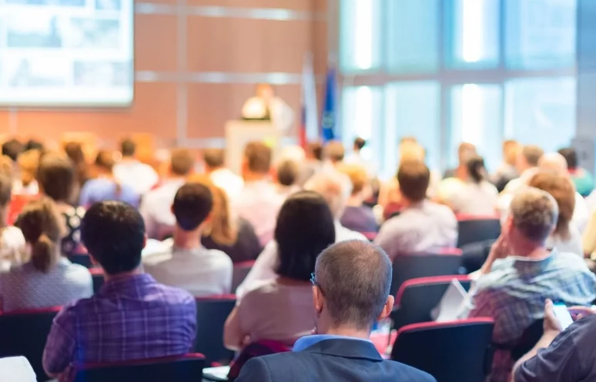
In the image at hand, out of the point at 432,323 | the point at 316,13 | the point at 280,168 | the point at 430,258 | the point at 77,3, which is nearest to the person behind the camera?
the point at 432,323

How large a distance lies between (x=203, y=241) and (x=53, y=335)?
234 cm

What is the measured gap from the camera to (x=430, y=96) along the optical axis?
1273cm

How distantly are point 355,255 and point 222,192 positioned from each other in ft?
10.7

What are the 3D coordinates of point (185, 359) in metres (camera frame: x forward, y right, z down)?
(2.98, -0.37, 0.55)

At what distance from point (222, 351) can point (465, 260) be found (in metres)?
2.54

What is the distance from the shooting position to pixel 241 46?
13.5m

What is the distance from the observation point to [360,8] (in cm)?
1399

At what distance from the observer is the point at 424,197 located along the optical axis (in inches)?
219

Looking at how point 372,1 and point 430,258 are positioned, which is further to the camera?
point 372,1

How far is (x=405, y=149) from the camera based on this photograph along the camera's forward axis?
8.71 metres

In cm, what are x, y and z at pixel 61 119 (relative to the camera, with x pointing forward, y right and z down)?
(1217, -320, -97)

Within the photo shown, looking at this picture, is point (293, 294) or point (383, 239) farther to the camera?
point (383, 239)

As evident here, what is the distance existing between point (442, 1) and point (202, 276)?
28.8 ft

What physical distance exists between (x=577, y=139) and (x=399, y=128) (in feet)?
13.1

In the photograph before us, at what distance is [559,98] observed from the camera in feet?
34.6

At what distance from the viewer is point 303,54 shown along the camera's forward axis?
46.4 ft

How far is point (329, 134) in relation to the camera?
1359 centimetres

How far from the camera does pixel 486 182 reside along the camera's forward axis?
762 centimetres

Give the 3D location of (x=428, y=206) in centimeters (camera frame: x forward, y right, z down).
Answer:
(559, 80, 10)

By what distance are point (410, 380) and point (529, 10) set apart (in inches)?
377

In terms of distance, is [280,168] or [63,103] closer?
[280,168]

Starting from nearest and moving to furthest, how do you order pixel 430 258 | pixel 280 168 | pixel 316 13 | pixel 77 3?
pixel 430 258
pixel 280 168
pixel 77 3
pixel 316 13
